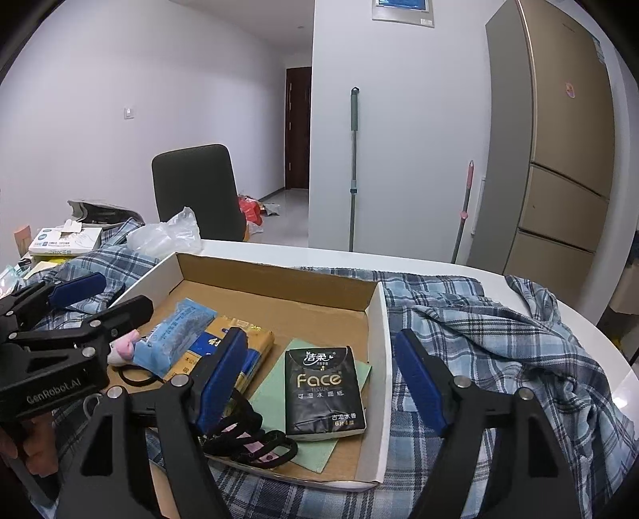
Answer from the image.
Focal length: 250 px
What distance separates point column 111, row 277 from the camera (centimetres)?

21.9 centimetres

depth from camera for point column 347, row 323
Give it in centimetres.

23.6 centimetres

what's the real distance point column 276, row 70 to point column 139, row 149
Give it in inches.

108.4 inches

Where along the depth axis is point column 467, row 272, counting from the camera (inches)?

13.7 inches

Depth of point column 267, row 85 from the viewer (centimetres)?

277.2 centimetres

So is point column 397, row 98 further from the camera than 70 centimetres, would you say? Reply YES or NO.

YES

